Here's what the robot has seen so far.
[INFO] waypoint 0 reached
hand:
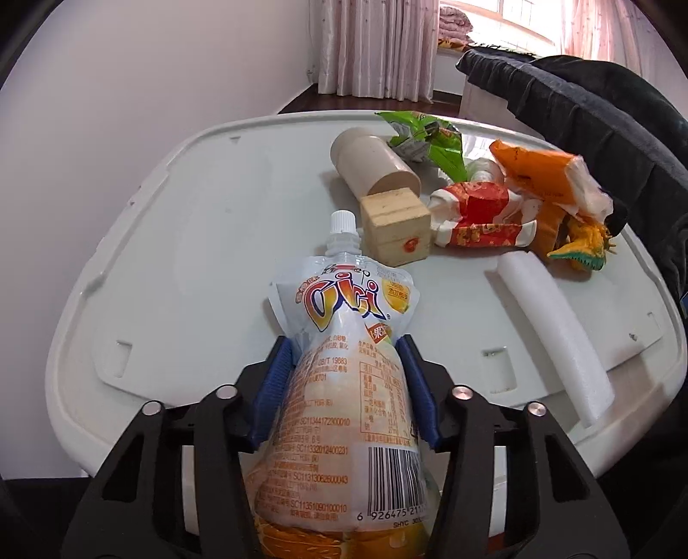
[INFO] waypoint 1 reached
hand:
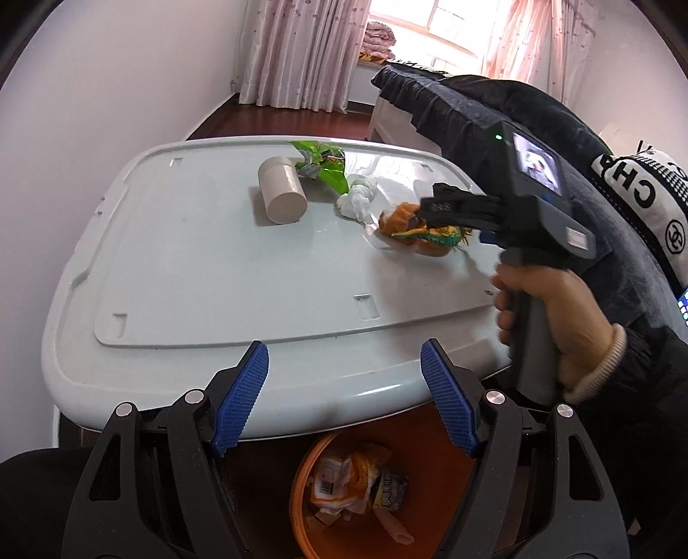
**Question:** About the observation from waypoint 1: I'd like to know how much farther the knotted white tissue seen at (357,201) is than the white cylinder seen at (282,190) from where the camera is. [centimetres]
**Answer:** Close to 4.1 centimeters.

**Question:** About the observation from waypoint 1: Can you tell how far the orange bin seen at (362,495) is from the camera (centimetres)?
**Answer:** 32.4 centimeters, roughly.

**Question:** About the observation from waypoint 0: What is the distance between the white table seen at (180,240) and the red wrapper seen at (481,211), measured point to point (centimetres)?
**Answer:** Somewhere around 22.8 centimeters.

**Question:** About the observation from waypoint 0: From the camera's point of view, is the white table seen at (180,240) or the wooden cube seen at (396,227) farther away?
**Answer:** The white table sits farther back.

